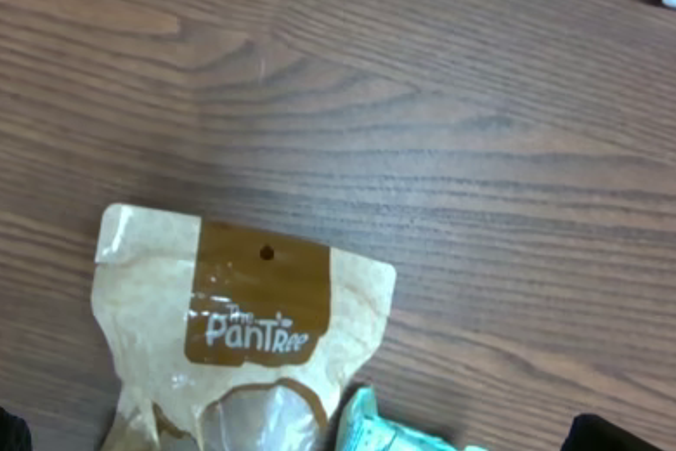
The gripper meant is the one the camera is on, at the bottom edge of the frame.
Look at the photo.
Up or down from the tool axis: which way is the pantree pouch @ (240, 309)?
down
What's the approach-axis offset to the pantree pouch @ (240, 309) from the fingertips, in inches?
5.7
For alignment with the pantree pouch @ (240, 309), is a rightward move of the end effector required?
no
